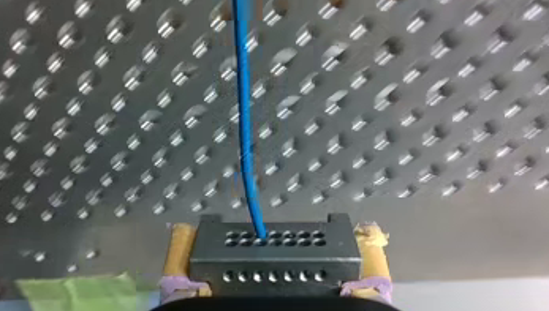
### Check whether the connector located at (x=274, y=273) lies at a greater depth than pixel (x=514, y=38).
nope

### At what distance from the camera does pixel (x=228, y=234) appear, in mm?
118 millimeters

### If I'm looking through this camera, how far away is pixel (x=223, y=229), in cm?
11.9 centimeters

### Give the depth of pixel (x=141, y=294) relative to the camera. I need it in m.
0.278 meters

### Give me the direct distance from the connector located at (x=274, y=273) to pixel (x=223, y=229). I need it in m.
0.019 meters

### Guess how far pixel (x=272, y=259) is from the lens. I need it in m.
0.107 meters

